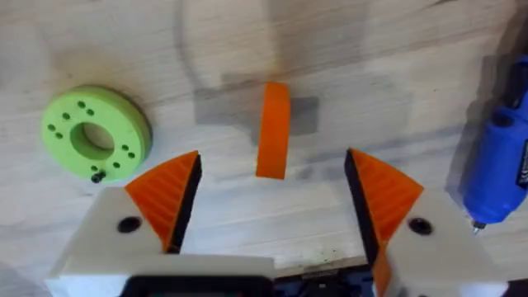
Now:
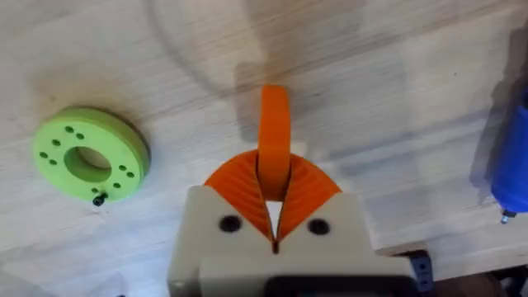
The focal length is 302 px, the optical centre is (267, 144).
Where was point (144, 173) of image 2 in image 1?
[145, 155]
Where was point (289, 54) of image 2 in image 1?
[291, 57]
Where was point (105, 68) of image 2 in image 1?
[123, 52]
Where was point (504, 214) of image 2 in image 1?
[474, 225]
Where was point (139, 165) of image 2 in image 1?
[141, 147]
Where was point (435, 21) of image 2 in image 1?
[420, 41]
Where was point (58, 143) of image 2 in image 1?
[68, 117]
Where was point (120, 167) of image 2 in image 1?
[122, 146]
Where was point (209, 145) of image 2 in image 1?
[210, 135]
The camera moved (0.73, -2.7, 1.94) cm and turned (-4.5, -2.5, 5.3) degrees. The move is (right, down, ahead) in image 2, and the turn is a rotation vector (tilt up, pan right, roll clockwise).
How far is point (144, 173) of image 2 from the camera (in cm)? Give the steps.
Same point in image 1: (145, 155)
Lens distortion: small
Without the rotation = (145, 155) rotated by (4.5, 2.5, -5.3) degrees = (161, 142)
Disparity in y = 142 − 173 = -31 px
Pixels from centre = 142 − 144 = -2 px
Depth = (focal length × move down − pixels from centre × move ahead) ÷ disparity = (302 × (-2.7) − (-2) × 1.94) ÷ (-31) = (-815.4 − (-3.88)) ÷ (-31) = -811.52 ÷ (-31) = 26.2 cm
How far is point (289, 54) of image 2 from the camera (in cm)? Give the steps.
Same point in image 1: (291, 57)
Lens distortion: small
Without the rotation = (291, 57) rotated by (4.5, 2.5, -5.3) degrees = (296, 28)
Disparity in y = 28 − 54 = -26 px
Pixels from centre = 28 − 144 = -116 px
Depth = (focal length × move down − pixels from centre × move ahead) ÷ disparity = (302 × (-2.7) − (-116) × 1.94) ÷ (-26) = (-815.4 − (-225.04)) ÷ (-26) = -590.36 ÷ (-26) = 22.7 cm
